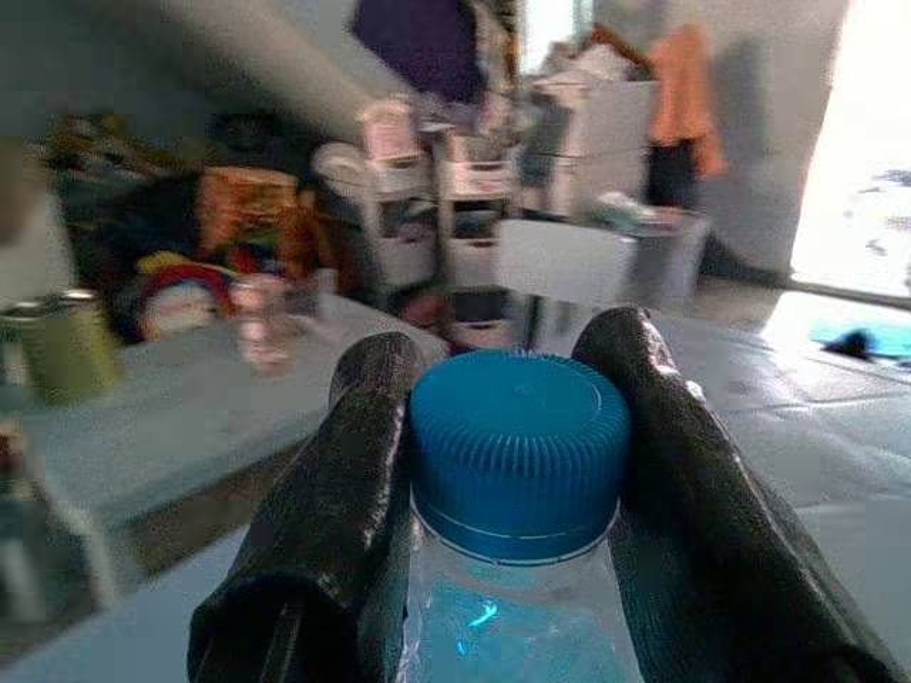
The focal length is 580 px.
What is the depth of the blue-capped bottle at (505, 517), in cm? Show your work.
Physical size: about 2.5 cm
Edge pixels: (417, 517), (611, 517)
Size in the image = 611 - 417 = 194 px
Distance from the camera = focal length * physical size / size in the image = 580 * 2.5 / 194 = 7.5 cm
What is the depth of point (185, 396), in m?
1.009
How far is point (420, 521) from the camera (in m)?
0.077
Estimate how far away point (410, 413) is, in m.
0.076
